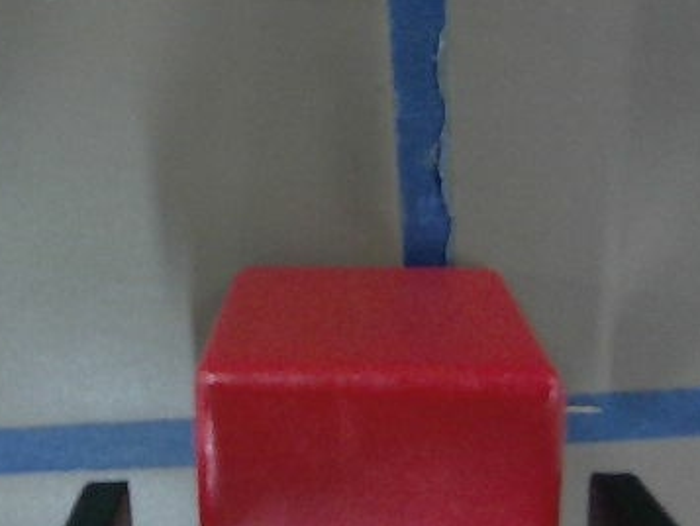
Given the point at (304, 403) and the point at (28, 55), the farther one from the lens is the point at (28, 55).
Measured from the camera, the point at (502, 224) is 16.7 centimeters away.
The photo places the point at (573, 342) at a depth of 17.3 centimeters.
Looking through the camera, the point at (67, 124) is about 16.1 centimeters away.
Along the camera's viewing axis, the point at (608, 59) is 15.8 centimeters out.
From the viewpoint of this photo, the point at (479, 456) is 12.5 centimeters away.
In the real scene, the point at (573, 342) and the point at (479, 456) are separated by 5.5 centimeters, point to point.
